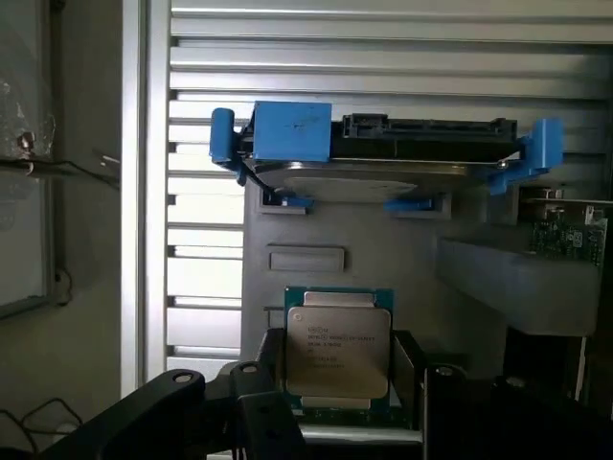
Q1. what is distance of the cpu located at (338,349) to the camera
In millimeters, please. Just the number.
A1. 138

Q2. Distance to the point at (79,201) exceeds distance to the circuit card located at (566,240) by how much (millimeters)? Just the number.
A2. 909

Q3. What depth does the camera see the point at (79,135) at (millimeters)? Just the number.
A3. 1098

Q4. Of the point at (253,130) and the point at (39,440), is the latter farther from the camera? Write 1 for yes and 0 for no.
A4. 1

